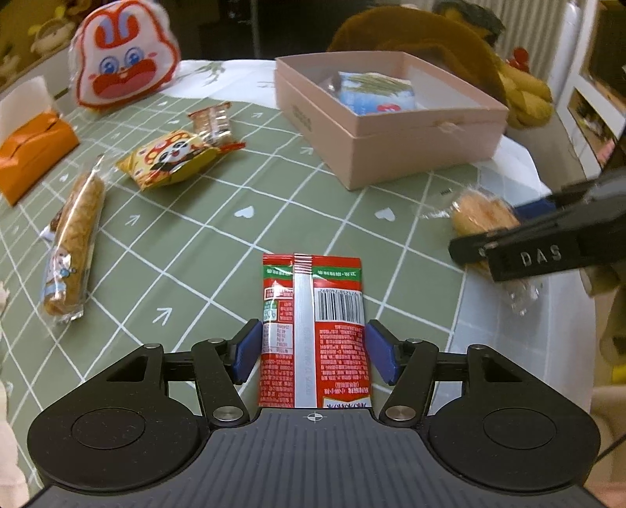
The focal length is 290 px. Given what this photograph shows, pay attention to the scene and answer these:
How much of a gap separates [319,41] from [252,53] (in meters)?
0.611

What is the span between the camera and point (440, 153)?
245 mm

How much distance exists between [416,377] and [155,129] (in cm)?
40.7

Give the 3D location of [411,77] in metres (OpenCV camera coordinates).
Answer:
(0.144, -0.265, 0.351)

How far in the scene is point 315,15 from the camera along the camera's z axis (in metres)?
1.509

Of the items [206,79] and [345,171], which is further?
[206,79]

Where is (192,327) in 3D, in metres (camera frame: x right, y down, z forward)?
(-0.075, 0.043, 0.168)

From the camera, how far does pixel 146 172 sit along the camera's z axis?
21.8 centimetres

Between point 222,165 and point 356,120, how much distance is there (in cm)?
14.3

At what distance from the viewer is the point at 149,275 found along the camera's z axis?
0.191m

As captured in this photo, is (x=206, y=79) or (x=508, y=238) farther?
(x=206, y=79)

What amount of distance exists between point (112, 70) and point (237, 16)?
1996mm

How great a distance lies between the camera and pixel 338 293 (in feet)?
0.553

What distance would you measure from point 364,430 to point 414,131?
0.223 meters

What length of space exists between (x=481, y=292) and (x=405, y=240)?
69 millimetres

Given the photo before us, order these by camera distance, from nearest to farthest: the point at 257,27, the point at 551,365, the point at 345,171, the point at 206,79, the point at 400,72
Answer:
the point at 551,365 < the point at 345,171 < the point at 400,72 < the point at 206,79 < the point at 257,27

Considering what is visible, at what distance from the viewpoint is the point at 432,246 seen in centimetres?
20.7

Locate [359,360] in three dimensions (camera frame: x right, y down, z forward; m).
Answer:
(0.024, 0.053, 0.144)

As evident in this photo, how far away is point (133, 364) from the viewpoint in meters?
0.077

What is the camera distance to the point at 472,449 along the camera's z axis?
0.144 ft

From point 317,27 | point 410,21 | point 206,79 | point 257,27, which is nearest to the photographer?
point 206,79

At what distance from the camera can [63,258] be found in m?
0.160

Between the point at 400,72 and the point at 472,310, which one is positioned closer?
the point at 472,310
